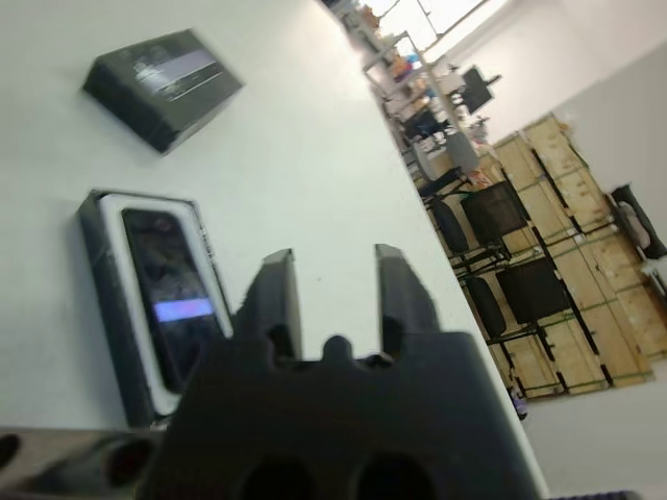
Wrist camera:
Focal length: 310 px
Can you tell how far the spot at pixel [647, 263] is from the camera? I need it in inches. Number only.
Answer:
87.1
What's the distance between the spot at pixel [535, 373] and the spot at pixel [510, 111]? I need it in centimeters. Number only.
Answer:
262.1
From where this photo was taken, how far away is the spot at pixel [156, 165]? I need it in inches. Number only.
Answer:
7.3
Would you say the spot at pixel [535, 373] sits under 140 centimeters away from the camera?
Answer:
no
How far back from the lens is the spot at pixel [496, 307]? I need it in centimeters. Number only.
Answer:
228.8
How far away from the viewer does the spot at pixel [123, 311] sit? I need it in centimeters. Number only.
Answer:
12.3
